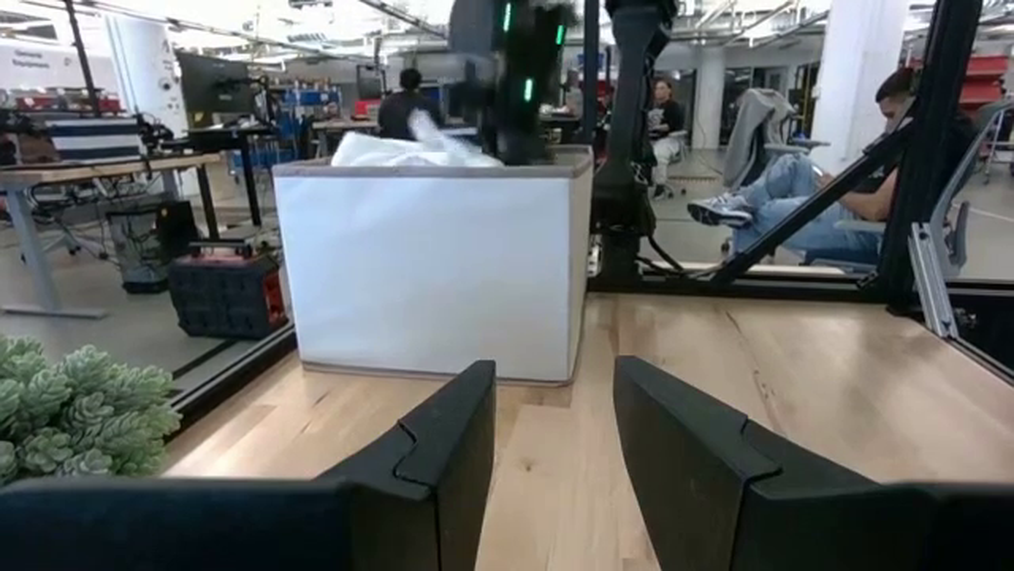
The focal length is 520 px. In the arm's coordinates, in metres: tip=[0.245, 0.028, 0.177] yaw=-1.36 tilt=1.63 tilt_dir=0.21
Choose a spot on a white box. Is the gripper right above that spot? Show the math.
White box: pixel (438, 251)
Going straight down, the gripper lands: below the image
Gap right in the image ≈ -0.082 m
Gap up in the image ≈ 0.369 m
Image right, in the arm's axes = (cos(yaw), sin(yaw)) = (cos(-1.36), sin(-1.36)) = (0.209, -0.978)
Image up, in the arm's axes = (-sin(yaw), cos(yaw)) = (0.978, 0.209)
Move = gap right * image right + gap up * image up = -0.082 * (0.209, -0.978) + 0.369 * (0.978, 0.209) = (0.344, 0.157) m
New position = tip + move = (0.245, 0.028) + (0.344, 0.157) = (0.589, 0.185) m
Length of the move = sqrt(0.344^2 + 0.157^2) = 0.378 m
Lined up (within 0.02 m)? 0.378 >= 0.02, so no
